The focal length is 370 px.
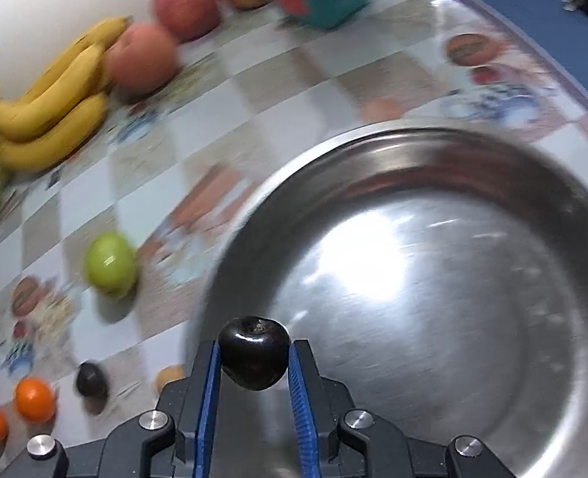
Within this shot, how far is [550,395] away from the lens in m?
0.14

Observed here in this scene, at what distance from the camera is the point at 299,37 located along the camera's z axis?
0.973 feet

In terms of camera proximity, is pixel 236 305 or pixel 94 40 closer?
pixel 236 305

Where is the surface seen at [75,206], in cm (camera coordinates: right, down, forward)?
(-20.0, -3.3, 29.5)

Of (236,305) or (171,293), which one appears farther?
(171,293)

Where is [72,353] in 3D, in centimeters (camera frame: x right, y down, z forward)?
(-17.0, 8.8, 23.6)

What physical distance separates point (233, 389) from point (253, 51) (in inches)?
11.14

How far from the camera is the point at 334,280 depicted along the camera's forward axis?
0.664 ft

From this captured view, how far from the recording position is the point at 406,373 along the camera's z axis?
17.2 cm

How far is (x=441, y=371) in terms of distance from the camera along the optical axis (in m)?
0.17

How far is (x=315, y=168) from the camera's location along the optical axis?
0.20 m

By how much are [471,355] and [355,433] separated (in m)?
0.12

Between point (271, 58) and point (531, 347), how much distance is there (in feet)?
0.95

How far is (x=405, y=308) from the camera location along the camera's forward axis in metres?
0.18

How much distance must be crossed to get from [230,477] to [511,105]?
281 millimetres

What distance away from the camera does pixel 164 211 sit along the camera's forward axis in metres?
0.26

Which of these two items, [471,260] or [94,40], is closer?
[471,260]
